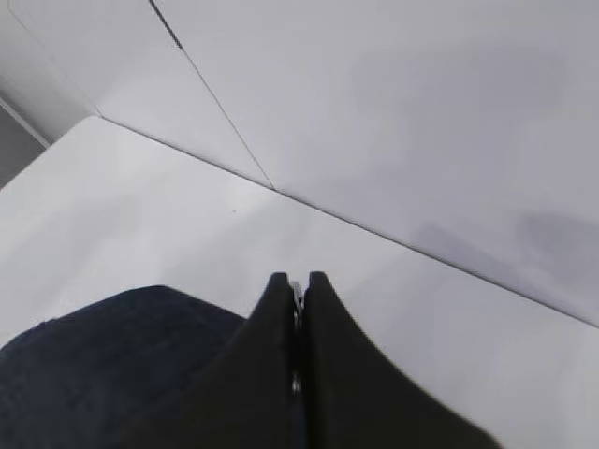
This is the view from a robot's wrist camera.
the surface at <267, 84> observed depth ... 31 centimetres
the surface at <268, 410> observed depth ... 6 centimetres
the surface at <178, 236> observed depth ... 48 centimetres
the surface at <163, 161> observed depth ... 58 centimetres
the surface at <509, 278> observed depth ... 32 centimetres
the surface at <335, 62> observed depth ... 25 centimetres
